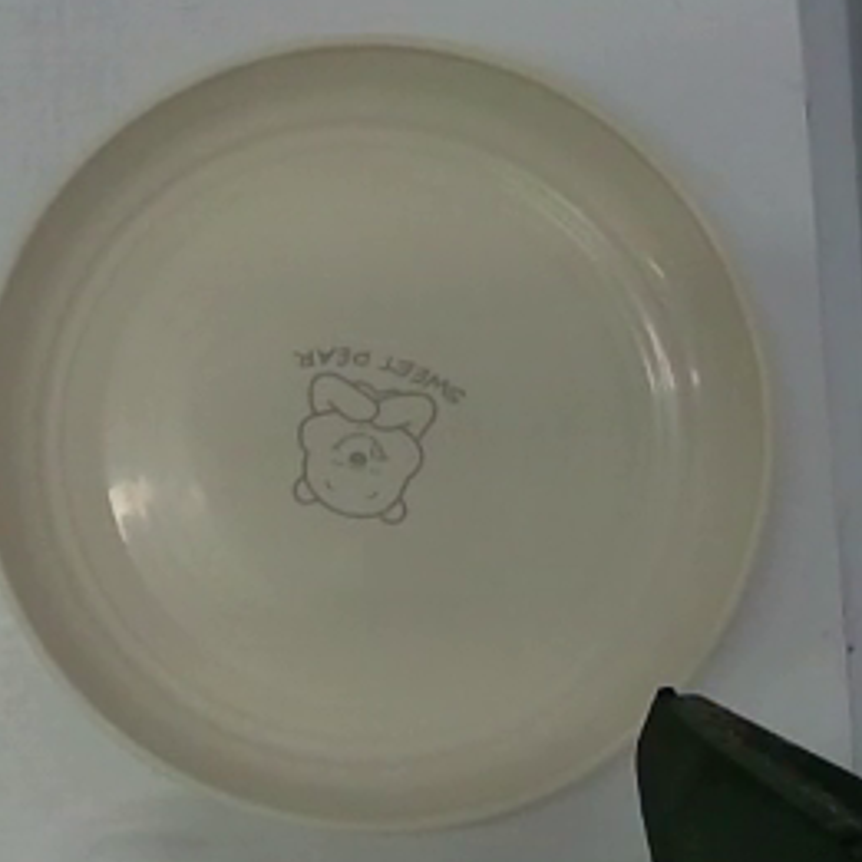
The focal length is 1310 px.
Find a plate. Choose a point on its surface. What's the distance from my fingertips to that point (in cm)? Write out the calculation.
Where the fingertips would meet: at (243, 718), depth ≈ 14.9 cm
Plate: at (371, 427), depth ≈ 34.1 cm
Ahead = object depth - fingertip depth = 34.1 - 14.9 = 19.2 cm
Right of the fingertips ≈ 3.4 cm
Down from the fingertips ≈ -4.9 cm
Total distance = sqrt(ahead^2 + right^2 + down^2) = sqrt(19.2^2 + 3.4^2 + (-4.9)^2) = 20.1 cm
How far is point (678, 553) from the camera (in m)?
0.34
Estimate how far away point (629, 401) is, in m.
0.34
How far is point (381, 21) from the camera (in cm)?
35.2
